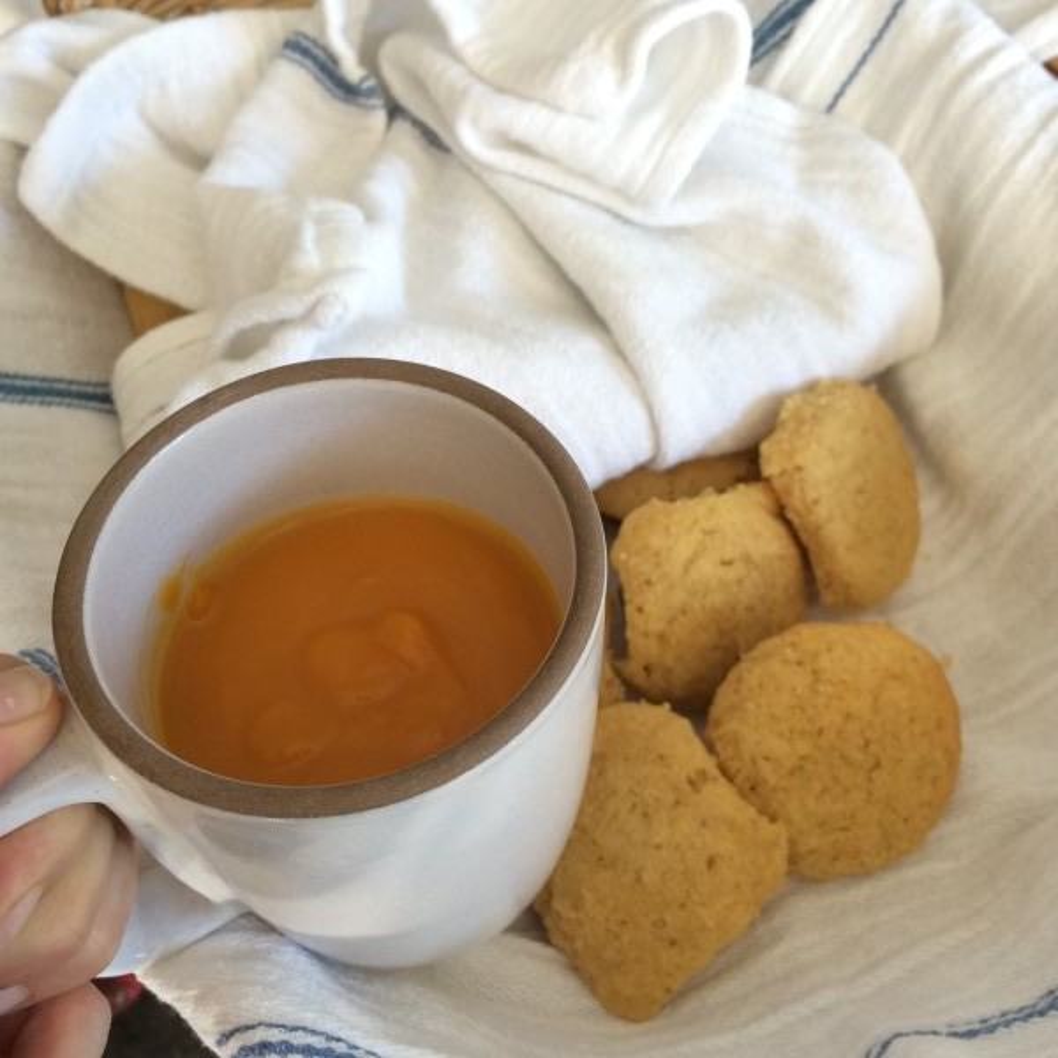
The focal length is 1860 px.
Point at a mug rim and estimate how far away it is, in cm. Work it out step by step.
Pixel: (369, 787)
Edge pixels: (62, 681), (602, 528)
Size in the image = √((602 − 62)² + (681 − 528)²) = 561 px
True size ≈ 8.6 cm
Depth = focal length × true size ÷ size in the image = 1860 × 8.6 ÷ 561 = 28.5 cm
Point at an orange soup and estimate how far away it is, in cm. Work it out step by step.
Pixel: (348, 642)
Edge pixels: (157, 695), (549, 582)
Size in the image = √((549 − 157)² + (695 − 582)²) = 408 px
True size ≈ 6.9 cm
Depth = focal length × true size ÷ size in the image = 1860 × 6.9 ÷ 408 = 31.5 cm
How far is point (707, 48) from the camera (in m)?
0.428
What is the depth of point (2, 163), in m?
0.461
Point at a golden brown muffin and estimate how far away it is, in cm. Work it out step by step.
Pixel: (656, 864)
Edge pixels: (635, 1020), (678, 716)
Size in the image = √((678 − 635)² + (1020 − 716)²) = 307 px
True size ≈ 6.1 cm
Depth = focal length × true size ÷ size in the image = 1860 × 6.1 ÷ 307 = 37.0 cm
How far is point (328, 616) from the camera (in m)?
0.318
